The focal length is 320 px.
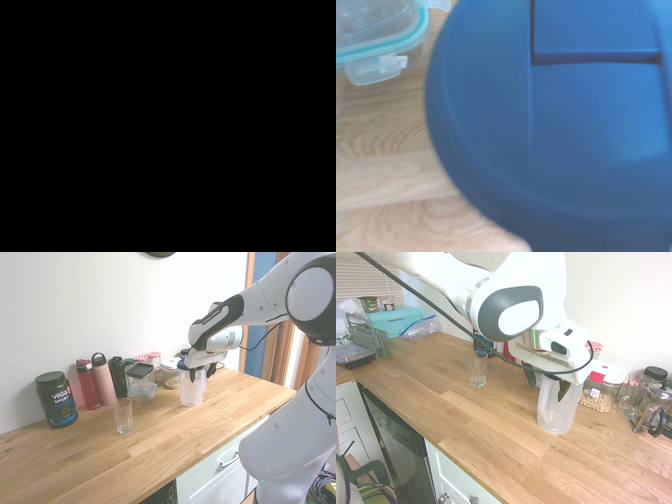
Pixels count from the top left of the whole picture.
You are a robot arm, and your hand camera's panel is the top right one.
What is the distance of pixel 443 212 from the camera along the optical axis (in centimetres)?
30.7

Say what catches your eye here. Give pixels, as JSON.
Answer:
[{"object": "blue lid", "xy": [572, 132]}, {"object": "clear food container", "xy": [378, 37]}]

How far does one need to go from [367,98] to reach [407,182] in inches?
4.45

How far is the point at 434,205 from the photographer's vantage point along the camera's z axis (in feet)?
1.02

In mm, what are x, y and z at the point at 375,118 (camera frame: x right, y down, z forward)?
(-140, -9, 352)

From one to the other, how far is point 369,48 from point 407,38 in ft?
0.12

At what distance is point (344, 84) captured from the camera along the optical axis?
36.9cm

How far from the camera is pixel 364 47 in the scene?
315 mm

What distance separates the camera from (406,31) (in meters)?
0.33

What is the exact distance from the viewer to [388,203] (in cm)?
31.2

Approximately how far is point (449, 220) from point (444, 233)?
0.01m

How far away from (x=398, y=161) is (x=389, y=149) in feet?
0.06

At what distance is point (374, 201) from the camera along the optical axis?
1.030 feet

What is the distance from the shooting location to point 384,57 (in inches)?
12.79

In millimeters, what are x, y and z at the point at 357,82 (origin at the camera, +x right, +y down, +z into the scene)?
(-145, -44, 318)
